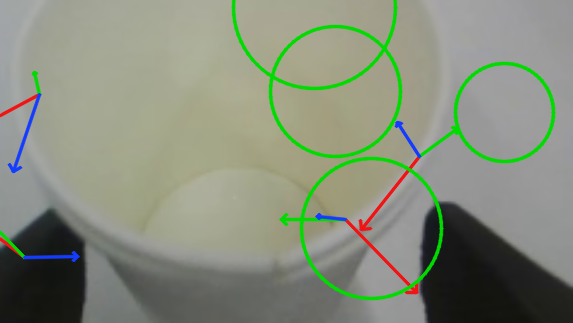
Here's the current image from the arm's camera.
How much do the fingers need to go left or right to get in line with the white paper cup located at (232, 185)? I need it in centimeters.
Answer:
left: 0.6 cm
